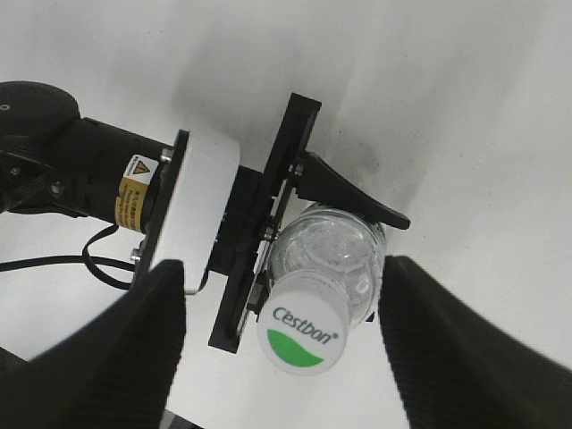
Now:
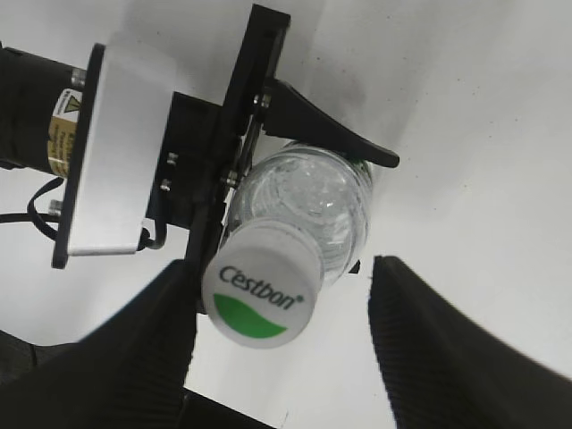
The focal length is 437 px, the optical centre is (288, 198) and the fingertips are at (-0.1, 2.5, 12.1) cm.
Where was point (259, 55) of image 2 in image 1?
[295, 133]
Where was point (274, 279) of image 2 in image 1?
[315, 319]
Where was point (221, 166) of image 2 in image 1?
[260, 223]
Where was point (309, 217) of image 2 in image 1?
[329, 265]
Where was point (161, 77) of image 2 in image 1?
[229, 158]
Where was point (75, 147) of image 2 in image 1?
[156, 207]
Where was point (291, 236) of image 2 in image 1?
[327, 286]
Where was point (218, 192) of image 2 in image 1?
[255, 245]
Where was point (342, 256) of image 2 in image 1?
[363, 304]
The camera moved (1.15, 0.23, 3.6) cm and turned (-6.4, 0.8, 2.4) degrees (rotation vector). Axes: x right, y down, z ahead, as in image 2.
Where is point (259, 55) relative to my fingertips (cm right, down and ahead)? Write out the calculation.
Same point in image 1: (295, 133)
Lens distortion: small
Corrected for the turn = (295, 133) rotated by (6.4, -0.8, -2.4) degrees = (285, 82)
Parallax in y = 82 − 55 = 27 px
Pixels from centre = 82 − 198 = -116 px
Depth = (focal length × move down − pixels from centre × move ahead) ÷ parallax = (437 × 0.23 − (-116) × 3.6) ÷ 27 = (100.51 − (-417.6)) ÷ 27 = 518.11 ÷ 27 = 19.2 cm
Right of the camera = (x − centre x) × depth ÷ focal length = (259 − 288) × 19.2 ÷ 437 = -1.3 cm
Down from the camera = (y − centre y) × depth ÷ focal length = (55 − 198) × 19.2 ÷ 437 = -6.3 cm
Offset = (right, down, depth) − fingertips = (-1.3, -6.3, 19.2) − (-0.1, 2.5, 12.1) = (-1.2, -8.8, 7.1) cm
Would the fingertips close on that exact spot? no
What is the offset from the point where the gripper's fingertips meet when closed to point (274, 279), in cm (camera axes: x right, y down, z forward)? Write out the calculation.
Same point in image 1: (315, 319)
Lens distortion: small
Corrected for the turn = (315, 319) rotated by (6.4, -0.8, -2.4) degrees = (312, 267)
Parallax in x = 312 − 274 = 38 px
Pixels from centre = 312 − 288 = 24 px
Depth = (focal length × move right − pixels from centre × move ahead) ÷ parallax = (437 × 1.15 − 24 × 3.6) ÷ 38 = (502.55 − 86.4) ÷ 38 = 416.15 ÷ 38 = 11.0 cm
Right of the camera = (x − centre x) × depth ÷ focal length = (274 − 288) × 11.0 ÷ 437 = -0.4 cm
Down from the camera = (y − centre y) × depth ÷ focal length = (279 − 198) × 11.0 ÷ 437 = 2.0 cm
Offset = (right, down, depth) − fingertips = (-0.4, 2.0, 11.0) − (-0.1, 2.5, 12.1) = (-0.3, -0.5, -1.1) cm
Would the fingertips close on that exact spot? yes
